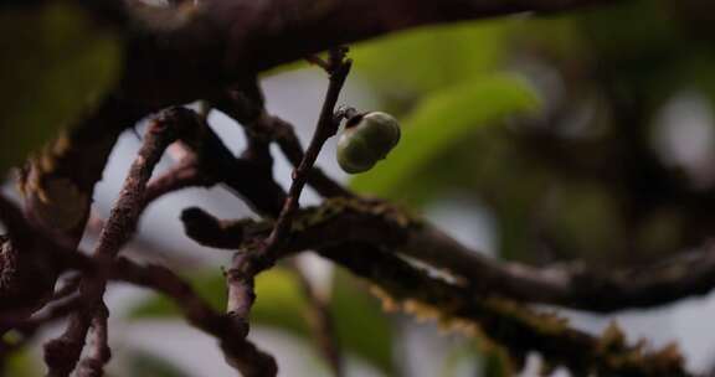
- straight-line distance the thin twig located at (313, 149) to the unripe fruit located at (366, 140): 8 mm
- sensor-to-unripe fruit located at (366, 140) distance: 192 mm
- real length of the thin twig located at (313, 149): 27 mm
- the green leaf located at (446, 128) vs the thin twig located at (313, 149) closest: The thin twig
